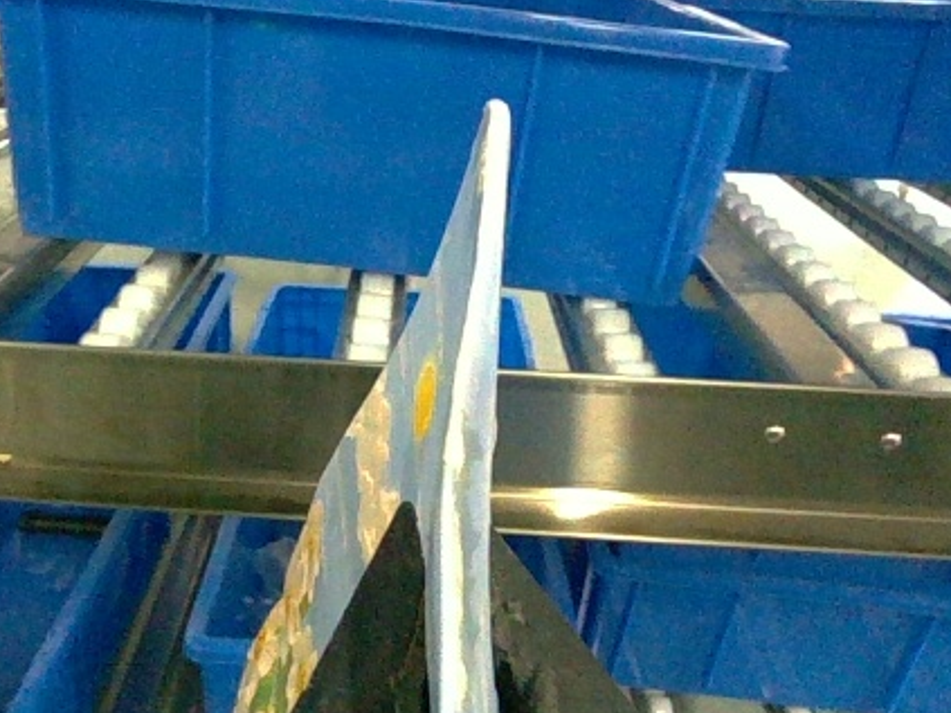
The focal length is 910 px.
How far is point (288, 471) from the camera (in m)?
0.479
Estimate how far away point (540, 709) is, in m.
0.068
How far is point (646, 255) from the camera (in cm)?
56.9
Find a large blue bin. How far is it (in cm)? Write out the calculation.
Position in the image: (610, 75)
Edge pixels: (6, 77), (724, 155)
Size in pixels = √((724 − 6)² + (155 − 77)²) = 722 px
Actual size ≈ 43.3 cm
Depth = focal length × actual size ÷ size in pixels = 910 × 43.3 ÷ 722 = 54.6 cm
